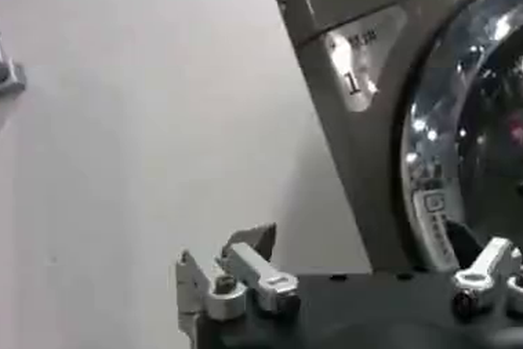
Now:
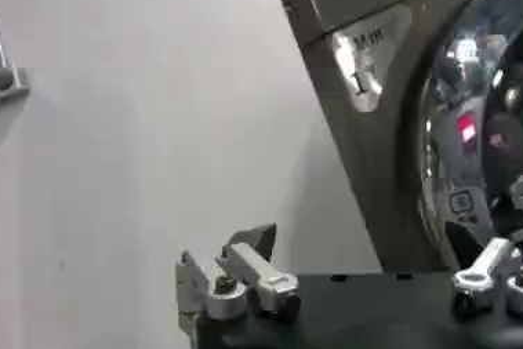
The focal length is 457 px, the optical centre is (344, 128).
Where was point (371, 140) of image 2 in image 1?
[365, 139]
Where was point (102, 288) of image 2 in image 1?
[94, 285]
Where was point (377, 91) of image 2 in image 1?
[370, 91]
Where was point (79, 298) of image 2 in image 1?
[71, 295]
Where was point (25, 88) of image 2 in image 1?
[21, 83]
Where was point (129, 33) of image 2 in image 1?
[126, 30]
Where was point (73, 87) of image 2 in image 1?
[70, 83]
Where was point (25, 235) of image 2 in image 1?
[18, 230]
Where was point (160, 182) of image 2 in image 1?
[155, 180]
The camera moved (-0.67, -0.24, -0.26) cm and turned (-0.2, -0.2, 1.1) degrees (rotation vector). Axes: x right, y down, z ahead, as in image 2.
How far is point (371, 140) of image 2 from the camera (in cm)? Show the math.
Match in image 1: (365, 139)
Lens distortion: small
Corrected for the turn = (365, 139) rotated by (0.2, 0.2, -1.1) degrees = (367, 137)
Parallax in x = 367 − 371 = -4 px, too small to triangulate
Depth by eye ≈ 64.0 cm
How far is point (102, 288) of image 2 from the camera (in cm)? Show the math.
Match in image 1: (94, 285)
Lens distortion: small
Corrected for the turn = (94, 285) rotated by (0.2, 0.2, -1.1) degrees = (99, 288)
Parallax in x = 99 − 102 = -3 px, too small to triangulate
Depth by eye ≈ 144.0 cm
